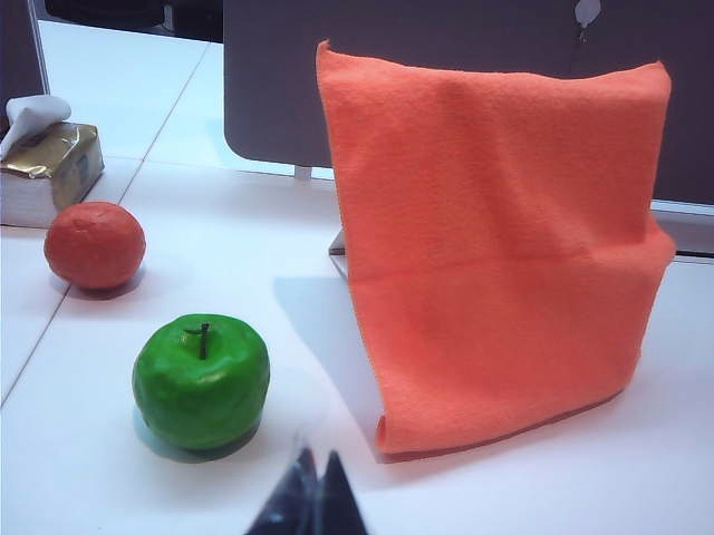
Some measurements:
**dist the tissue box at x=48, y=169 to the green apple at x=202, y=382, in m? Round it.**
Around 0.32 m

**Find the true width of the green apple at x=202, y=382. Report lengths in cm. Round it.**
Around 8 cm

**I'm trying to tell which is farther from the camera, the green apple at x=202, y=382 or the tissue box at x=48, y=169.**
The tissue box

